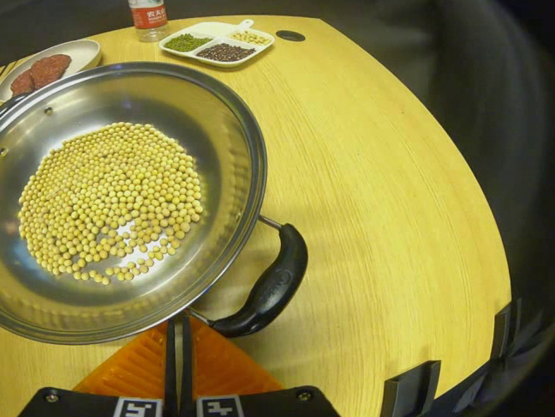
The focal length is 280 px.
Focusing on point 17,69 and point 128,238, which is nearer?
point 128,238

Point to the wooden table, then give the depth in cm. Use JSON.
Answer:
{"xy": [378, 179], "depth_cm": 27.1}

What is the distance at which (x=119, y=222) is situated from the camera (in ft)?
0.59

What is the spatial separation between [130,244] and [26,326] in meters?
0.10

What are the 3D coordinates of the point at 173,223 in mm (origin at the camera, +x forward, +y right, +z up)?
(186, -74, -12)

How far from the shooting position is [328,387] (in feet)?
0.54

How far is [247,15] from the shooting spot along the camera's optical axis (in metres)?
0.48

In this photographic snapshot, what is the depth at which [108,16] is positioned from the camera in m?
0.37

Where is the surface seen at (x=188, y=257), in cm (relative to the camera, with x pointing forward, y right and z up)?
(17.6, -5.9, -3.8)

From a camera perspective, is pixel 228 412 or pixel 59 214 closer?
pixel 228 412

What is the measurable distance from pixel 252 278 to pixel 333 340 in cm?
8.5

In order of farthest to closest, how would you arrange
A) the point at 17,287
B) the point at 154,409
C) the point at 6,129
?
1. the point at 6,129
2. the point at 17,287
3. the point at 154,409

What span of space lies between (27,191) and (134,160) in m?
0.11

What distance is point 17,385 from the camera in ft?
0.33

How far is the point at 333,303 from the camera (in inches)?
7.87

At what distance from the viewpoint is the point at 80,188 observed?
183mm

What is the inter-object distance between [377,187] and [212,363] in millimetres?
230

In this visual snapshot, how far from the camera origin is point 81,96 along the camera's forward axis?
191 mm
